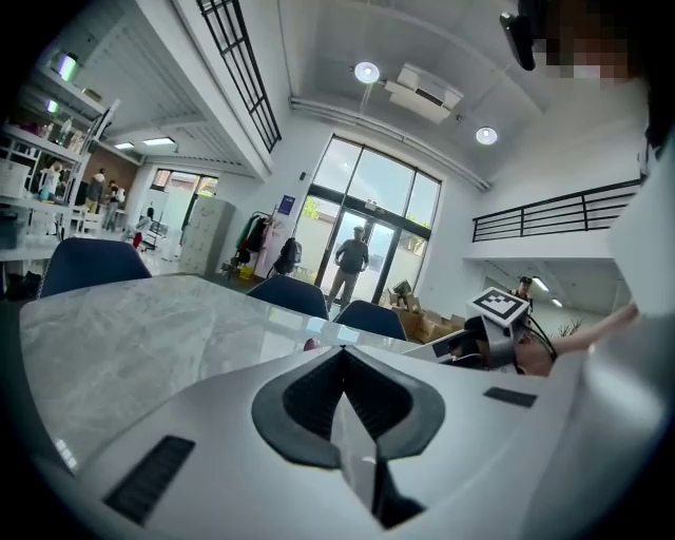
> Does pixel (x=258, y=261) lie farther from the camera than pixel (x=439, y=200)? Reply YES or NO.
NO.
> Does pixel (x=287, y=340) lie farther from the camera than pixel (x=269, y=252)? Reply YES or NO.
NO.
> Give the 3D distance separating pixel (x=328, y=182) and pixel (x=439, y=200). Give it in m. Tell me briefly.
distance from pixel (x=328, y=182) to pixel (x=439, y=200) is roughly 3.18 metres
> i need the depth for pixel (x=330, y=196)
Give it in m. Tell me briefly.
Pixel (x=330, y=196) is at a depth of 3.82 metres.
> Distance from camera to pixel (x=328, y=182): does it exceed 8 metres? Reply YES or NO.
NO.
